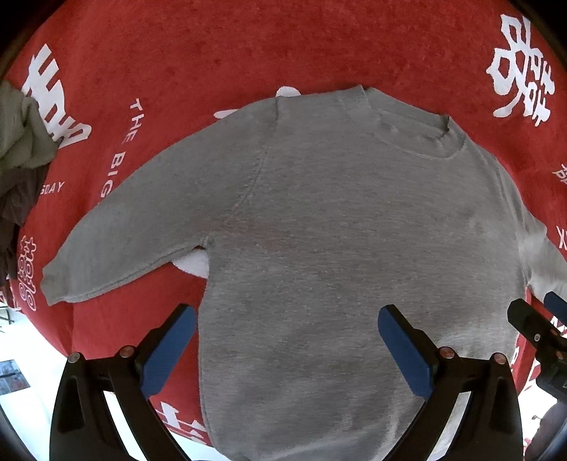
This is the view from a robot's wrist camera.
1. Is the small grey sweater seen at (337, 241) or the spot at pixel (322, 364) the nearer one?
The spot at pixel (322, 364) is the nearer one.
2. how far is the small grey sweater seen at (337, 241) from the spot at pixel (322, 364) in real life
Estimated: 11.2 centimetres.
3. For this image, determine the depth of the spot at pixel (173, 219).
Approximately 22.6 centimetres.
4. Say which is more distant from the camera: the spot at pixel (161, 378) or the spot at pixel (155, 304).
Probably the spot at pixel (155, 304).
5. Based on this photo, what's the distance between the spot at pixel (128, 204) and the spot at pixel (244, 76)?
Approximately 23.2 centimetres.
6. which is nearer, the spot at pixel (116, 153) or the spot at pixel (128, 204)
the spot at pixel (128, 204)
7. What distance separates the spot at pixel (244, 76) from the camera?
Approximately 22.3 centimetres.
